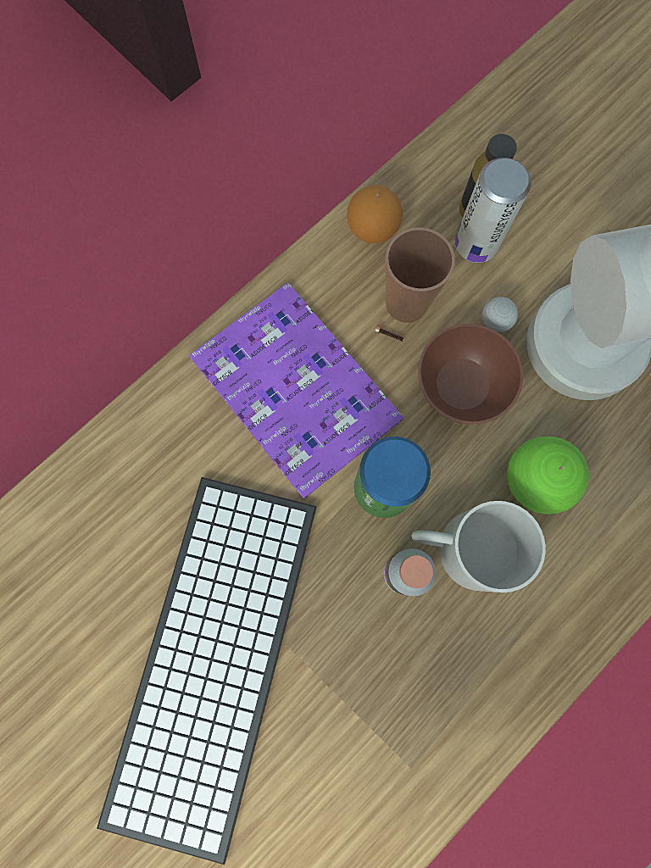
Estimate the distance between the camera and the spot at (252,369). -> Roughly 74.6 cm from the viewpoint.
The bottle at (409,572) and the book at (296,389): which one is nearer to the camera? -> The bottle is the nearer one.
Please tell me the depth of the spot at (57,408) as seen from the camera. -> Around 162.0 cm.
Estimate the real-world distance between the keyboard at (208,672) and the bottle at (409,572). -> ~23.6 cm
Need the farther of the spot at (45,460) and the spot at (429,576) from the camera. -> The spot at (45,460), it's more distant.
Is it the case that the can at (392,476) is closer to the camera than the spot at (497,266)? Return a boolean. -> True
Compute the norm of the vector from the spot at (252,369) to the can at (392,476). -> 23.1 cm or so.
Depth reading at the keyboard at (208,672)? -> Around 67.1 cm.
